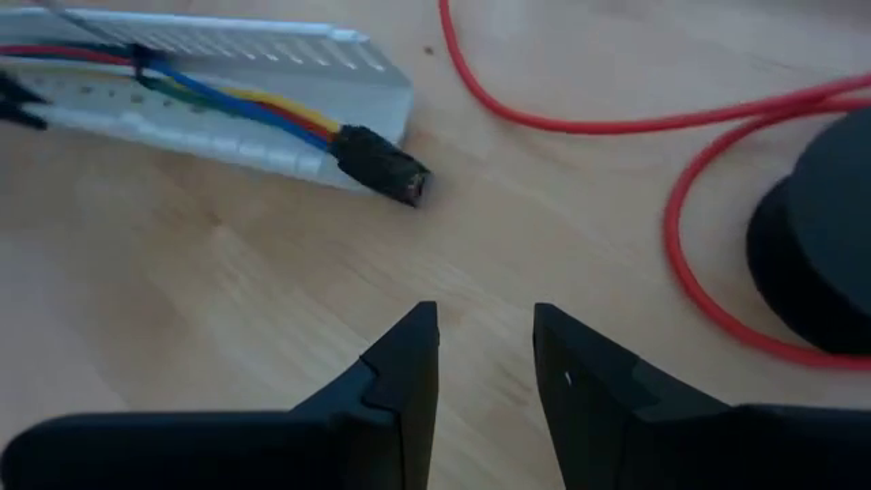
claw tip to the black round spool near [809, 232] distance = 8.2 cm
